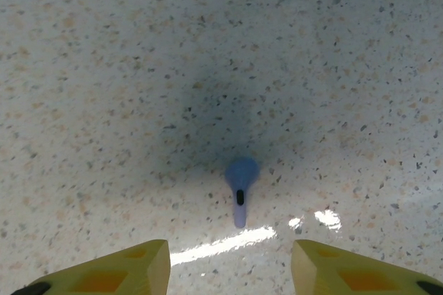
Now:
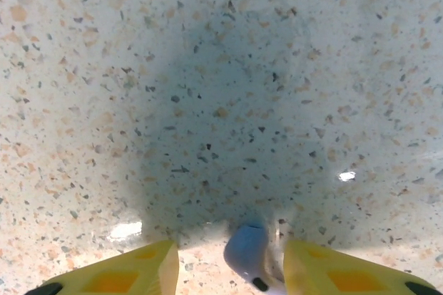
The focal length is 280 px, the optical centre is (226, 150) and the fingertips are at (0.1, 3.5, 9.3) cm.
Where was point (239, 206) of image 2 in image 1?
[211, 154]
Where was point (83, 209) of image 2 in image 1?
[97, 160]
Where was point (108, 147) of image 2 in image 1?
[119, 111]
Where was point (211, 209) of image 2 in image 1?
[191, 156]
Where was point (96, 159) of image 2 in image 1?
[110, 120]
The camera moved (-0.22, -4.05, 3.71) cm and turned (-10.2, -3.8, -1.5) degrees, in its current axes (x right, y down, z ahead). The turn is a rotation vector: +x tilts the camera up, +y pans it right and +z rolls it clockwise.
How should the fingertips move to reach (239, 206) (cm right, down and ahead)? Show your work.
Same point in image 1: (211, 154)
Lens distortion: small
With the camera's turn undone = (211, 154) rotated by (10.2, 3.8, 1.5) degrees = (230, 104)
Shift in y = 104 - 206 = -102 px
Pixels from centre = 104 - 150 = -46 px
Depth = (focal length * move down - pixels from centre * move ahead) / shift = (280 * (-4.05) - (-46) * 3.71) / (-102) = (-1134 - (-170.66)) / (-102) = -963.34 / (-102) = 9.4 cm
Right of the camera = (x - centre x) * depth / focal length = (239 - 226) * 9.4 / 280 = 0.4 cm
Down from the camera = (y - centre y) * depth / focal length = (206 - 150) * 9.4 / 280 = 1.9 cm
From the fingertips = (right, down, depth) - fingertips = (0.4, 1.9, 9.4) - (0.1, 3.5, 9.3) = (0.3, -1.6, 0.1) cm
If I closed now, would that point be between the fingertips? maybe
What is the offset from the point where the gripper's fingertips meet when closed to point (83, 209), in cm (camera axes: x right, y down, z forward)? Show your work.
Same point in image 1: (97, 160)
Lens distortion: small
With the camera's turn undone = (97, 160) rotated by (10.2, 3.8, 1.5) degrees = (118, 107)
Shift in y = 107 - 209 = -102 px
Pixels from centre = 107 - 150 = -43 px
Depth = (focal length * move down - pixels from centre * move ahead) / shift = (280 * (-4.05) - (-43) * 3.71) / (-102) = (-1134 - (-159.53)) / (-102) = -974.47 / (-102) = 9.6 cm
Right of the camera = (x - centre x) * depth / focal length = (83 - 226) * 9.6 / 280 = -4.9 cm
Down from the camera = (y - centre y) * depth / focal length = (209 - 150) * 9.6 / 280 = 2.0 cm
From the fingertips = (right, down, depth) - fingertips = (-4.9, 2.0, 9.6) - (0.1, 3.5, 9.3) = (-5.0, -1.5, 0.3) cm
If I closed now, would that point be between the fingertips? no
